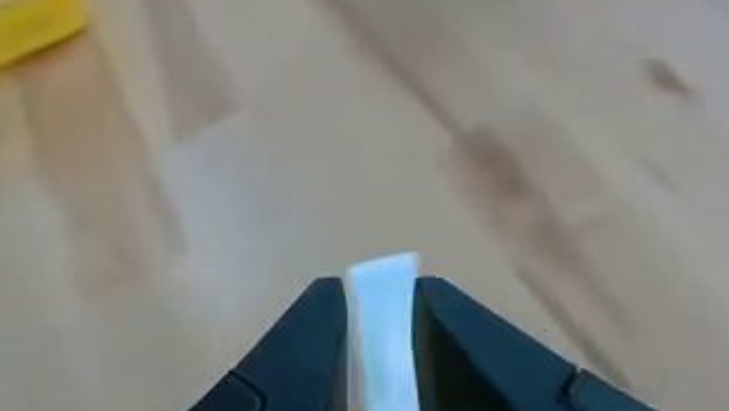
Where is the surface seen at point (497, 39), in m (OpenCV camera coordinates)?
(0.050, -0.063, 0.285)

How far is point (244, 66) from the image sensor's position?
0.999 ft

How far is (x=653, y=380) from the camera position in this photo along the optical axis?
8.07 inches

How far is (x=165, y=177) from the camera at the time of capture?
280 mm

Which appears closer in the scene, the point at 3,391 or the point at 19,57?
the point at 3,391

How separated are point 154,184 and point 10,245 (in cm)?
6.0

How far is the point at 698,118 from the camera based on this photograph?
0.814ft

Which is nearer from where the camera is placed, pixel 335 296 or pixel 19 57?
pixel 335 296

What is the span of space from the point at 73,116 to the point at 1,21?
0.054m

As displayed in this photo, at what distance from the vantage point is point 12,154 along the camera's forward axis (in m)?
0.303

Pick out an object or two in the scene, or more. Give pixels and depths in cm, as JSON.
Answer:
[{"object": "small pale strip", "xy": [382, 346], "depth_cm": 22.5}]

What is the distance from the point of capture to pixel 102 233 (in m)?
0.270

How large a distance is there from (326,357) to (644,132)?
0.200m

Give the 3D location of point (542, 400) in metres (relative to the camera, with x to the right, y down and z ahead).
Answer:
(0.017, 0.018, 0.071)

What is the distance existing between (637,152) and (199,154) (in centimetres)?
15.7

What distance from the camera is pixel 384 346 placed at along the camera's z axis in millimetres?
225

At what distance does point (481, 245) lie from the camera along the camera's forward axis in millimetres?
238

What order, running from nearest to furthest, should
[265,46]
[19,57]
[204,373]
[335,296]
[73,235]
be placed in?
[335,296] < [204,373] < [73,235] < [265,46] < [19,57]
